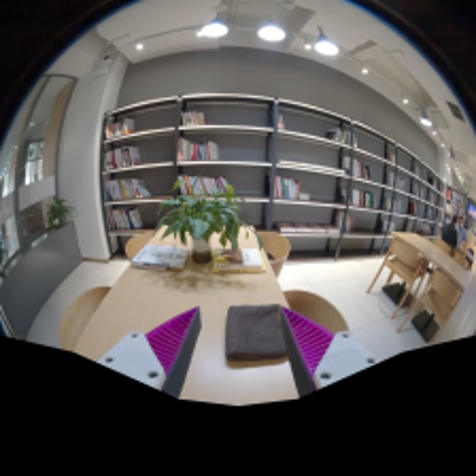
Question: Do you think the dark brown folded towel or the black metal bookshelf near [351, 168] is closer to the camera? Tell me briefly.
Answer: It's the dark brown folded towel.

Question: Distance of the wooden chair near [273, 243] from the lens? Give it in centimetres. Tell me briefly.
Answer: It's about 132.4 centimeters away.

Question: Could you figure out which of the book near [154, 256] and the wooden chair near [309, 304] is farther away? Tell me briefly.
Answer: The book is deeper.

